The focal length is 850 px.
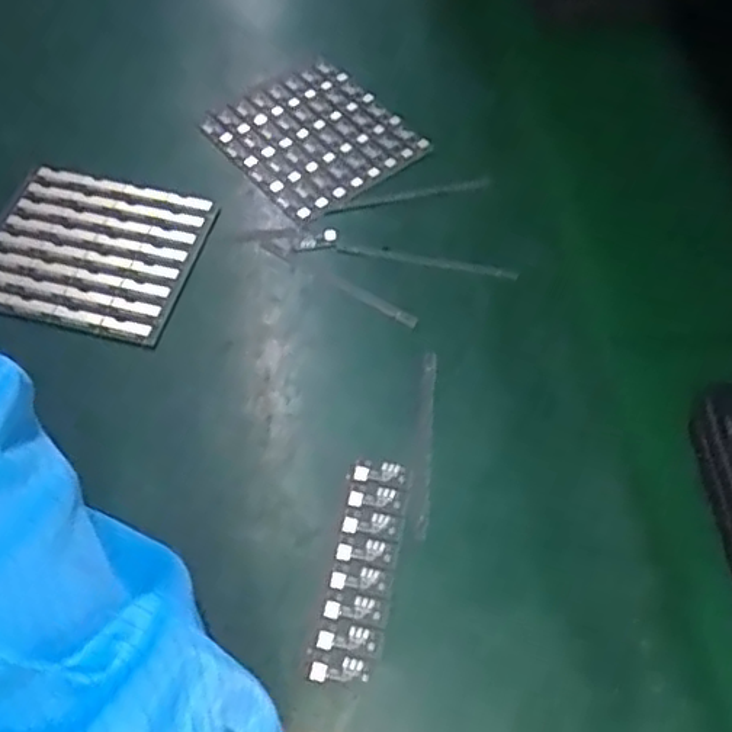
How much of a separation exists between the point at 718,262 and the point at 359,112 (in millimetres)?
481

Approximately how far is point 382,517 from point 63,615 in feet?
0.45

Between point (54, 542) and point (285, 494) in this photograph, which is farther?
point (285, 494)

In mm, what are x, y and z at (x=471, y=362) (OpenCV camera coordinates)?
(51, -2, 414)

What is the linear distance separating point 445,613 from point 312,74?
0.34 metres

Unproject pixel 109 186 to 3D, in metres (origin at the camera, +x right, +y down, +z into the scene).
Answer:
(-0.142, -0.100, 0.471)

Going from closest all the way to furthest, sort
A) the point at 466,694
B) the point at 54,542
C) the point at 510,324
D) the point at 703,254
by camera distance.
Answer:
the point at 54,542 → the point at 466,694 → the point at 510,324 → the point at 703,254

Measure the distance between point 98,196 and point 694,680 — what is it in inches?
14.59

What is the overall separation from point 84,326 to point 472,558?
218 millimetres

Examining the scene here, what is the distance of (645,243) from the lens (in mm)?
845

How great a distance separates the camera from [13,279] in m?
0.43

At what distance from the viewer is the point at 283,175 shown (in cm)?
47.8

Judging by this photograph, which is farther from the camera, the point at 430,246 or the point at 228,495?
the point at 430,246

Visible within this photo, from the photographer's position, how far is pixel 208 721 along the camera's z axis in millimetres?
257

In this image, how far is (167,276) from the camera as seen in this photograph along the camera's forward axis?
0.44 metres

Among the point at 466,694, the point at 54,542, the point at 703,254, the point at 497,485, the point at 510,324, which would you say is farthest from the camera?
the point at 703,254

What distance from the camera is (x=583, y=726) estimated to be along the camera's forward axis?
32.4 centimetres

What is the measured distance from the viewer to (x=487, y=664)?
336 mm

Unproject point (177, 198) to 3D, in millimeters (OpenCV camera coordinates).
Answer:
(-102, -91, 461)

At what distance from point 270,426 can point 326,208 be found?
131mm

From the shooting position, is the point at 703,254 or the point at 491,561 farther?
the point at 703,254

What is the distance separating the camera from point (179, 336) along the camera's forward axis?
420 mm

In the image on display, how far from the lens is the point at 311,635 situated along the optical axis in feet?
1.11
